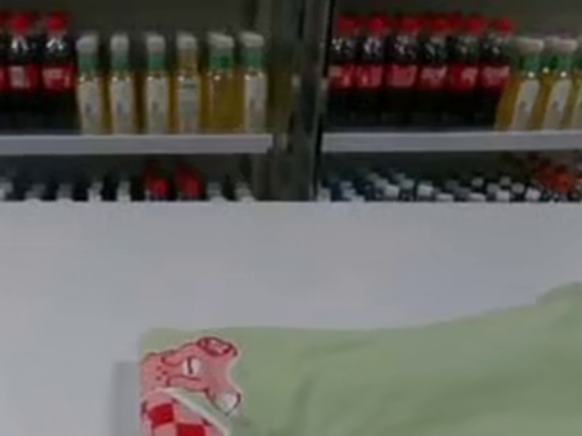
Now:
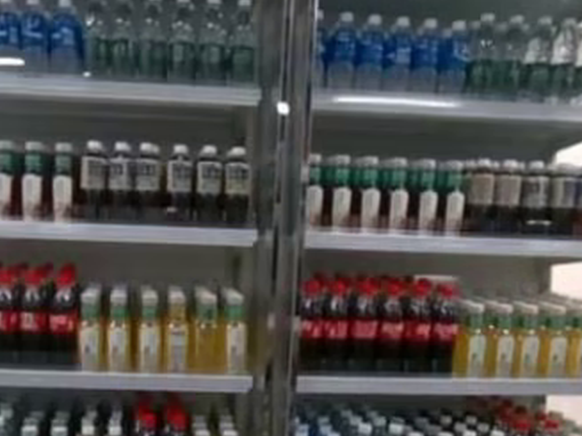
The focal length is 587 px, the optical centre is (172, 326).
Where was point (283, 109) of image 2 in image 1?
out of view
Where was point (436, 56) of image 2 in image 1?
out of view
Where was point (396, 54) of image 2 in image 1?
out of view
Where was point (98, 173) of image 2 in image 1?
out of view
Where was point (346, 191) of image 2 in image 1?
out of view
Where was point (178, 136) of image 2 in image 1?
out of view
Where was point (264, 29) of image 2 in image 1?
out of view
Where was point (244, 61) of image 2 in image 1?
out of view
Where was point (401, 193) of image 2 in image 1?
out of view
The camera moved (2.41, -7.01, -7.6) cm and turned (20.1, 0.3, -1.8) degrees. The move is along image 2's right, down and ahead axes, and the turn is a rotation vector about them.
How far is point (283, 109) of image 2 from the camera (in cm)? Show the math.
In image 1: out of view, so can't triangulate
Depth ~ 130.0 cm
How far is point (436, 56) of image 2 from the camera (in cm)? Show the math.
In image 1: out of view, so can't triangulate
Depth ~ 146.2 cm
